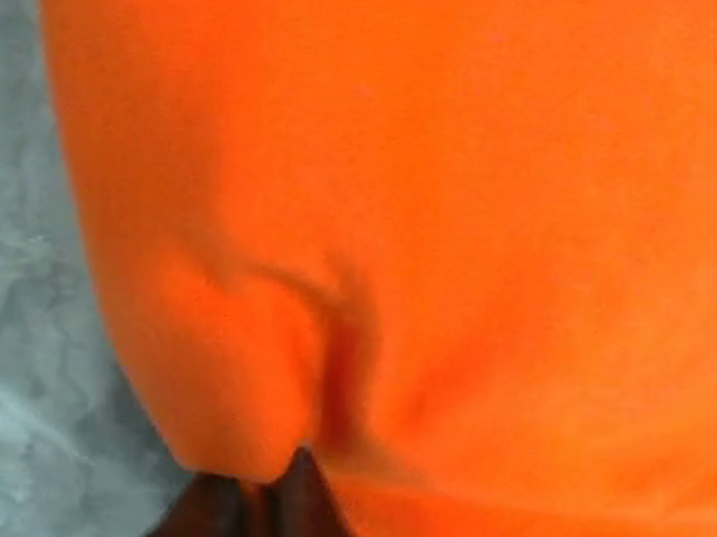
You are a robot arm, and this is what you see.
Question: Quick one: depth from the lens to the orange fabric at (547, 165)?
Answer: about 5.2 in

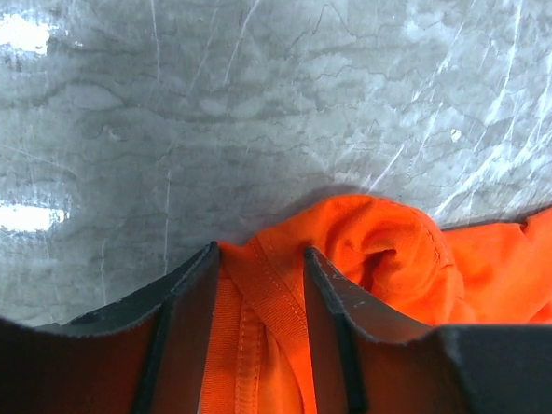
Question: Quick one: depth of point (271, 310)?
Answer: about 6.2 in

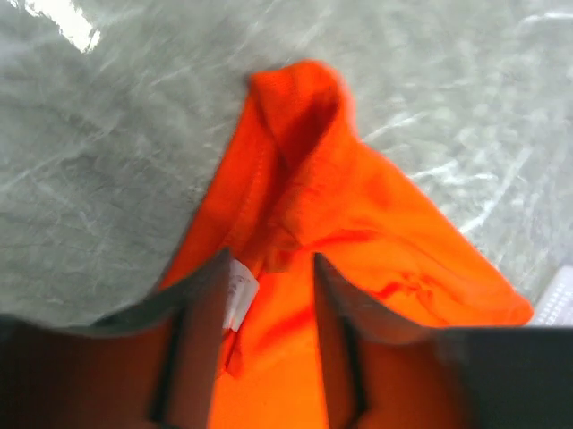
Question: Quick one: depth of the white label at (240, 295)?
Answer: about 6.8 in

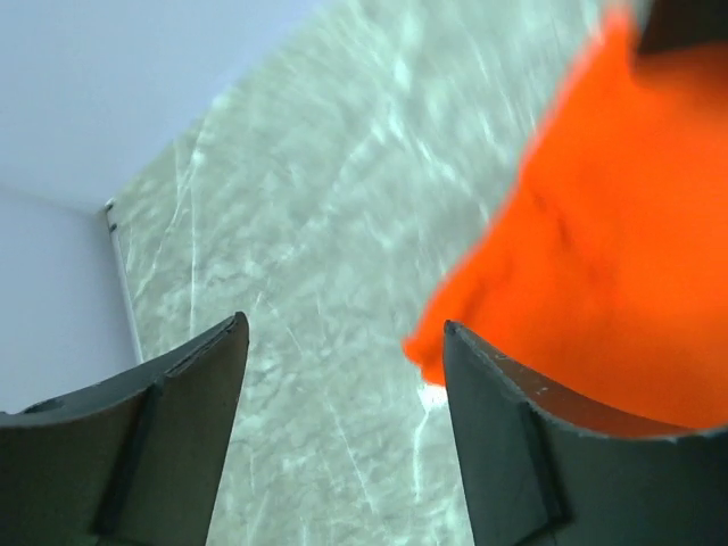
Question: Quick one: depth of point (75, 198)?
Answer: about 20.0 in

